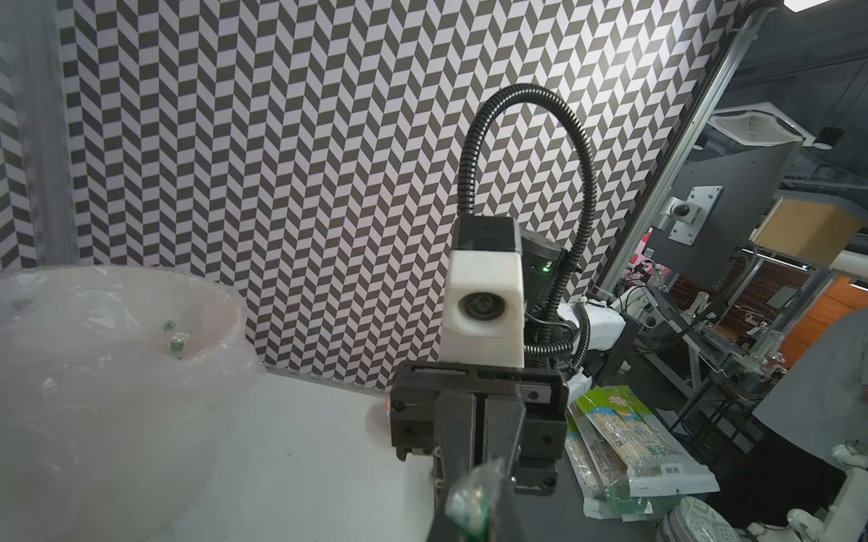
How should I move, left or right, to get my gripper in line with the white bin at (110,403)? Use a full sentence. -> In this image, the white bin sits on the gripper's left.
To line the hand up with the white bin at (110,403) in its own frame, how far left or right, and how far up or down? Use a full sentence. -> The in-plane displacement from the gripper axis to the white bin at (110,403) amounts to 26.7 cm to the left and 8.6 cm down.
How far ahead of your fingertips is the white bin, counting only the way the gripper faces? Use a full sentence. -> The white bin lies ahead of the gripper tips, along the gripper axis, by 10.7 cm.
